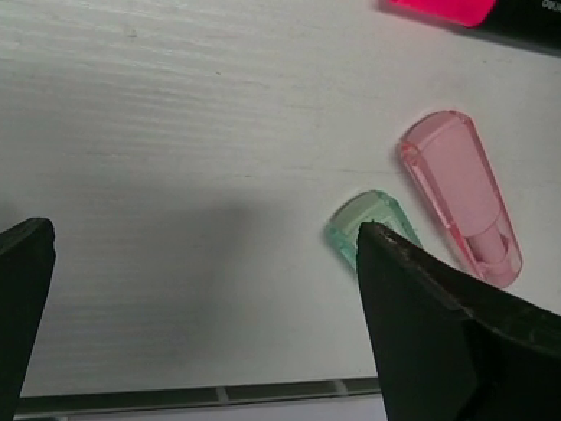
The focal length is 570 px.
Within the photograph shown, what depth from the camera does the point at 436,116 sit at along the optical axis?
0.209 metres

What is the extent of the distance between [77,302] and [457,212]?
142 millimetres

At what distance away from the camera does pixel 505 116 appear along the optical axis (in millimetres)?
224

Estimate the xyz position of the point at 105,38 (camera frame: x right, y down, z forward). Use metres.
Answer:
(-0.052, -0.051, 0.162)

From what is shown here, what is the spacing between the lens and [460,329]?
8.7 centimetres

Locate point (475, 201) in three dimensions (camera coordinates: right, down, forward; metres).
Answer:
(0.072, -0.004, 0.220)

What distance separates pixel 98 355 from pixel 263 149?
0.096 metres

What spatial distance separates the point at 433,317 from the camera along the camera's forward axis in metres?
0.098

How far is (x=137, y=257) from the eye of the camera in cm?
19.4

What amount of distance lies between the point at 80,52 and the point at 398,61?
0.108 meters

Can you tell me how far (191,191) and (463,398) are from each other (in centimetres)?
12.3

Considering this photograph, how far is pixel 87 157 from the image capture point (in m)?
0.174

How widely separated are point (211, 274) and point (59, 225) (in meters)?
0.057

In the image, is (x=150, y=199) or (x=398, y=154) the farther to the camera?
(x=398, y=154)

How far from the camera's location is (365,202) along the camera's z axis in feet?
0.690

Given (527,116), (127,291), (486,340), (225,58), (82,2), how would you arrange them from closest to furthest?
1. (486,340)
2. (82,2)
3. (225,58)
4. (127,291)
5. (527,116)

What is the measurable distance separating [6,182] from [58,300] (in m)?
0.046

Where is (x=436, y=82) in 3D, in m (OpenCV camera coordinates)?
(0.056, -0.046, 0.207)

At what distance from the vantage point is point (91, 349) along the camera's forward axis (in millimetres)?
202

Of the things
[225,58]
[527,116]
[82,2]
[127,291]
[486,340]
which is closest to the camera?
[486,340]

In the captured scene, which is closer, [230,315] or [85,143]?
[85,143]

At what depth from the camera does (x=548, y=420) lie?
65mm

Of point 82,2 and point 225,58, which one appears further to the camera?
point 225,58
